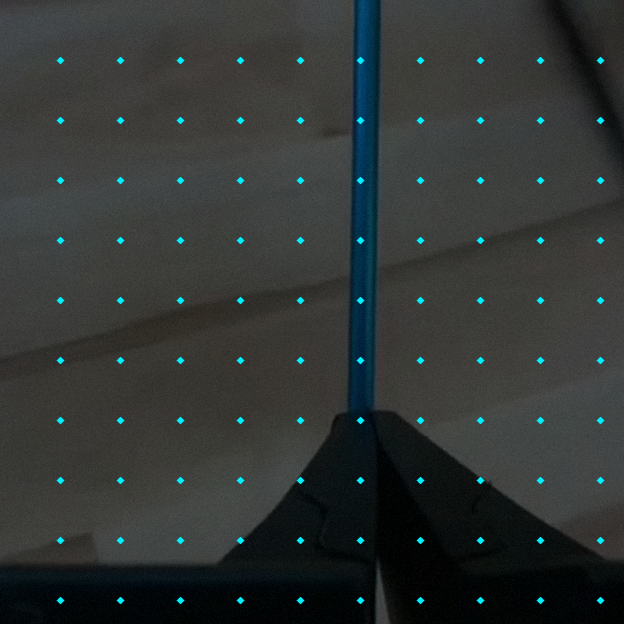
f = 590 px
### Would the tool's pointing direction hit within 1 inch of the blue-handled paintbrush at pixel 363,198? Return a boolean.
False

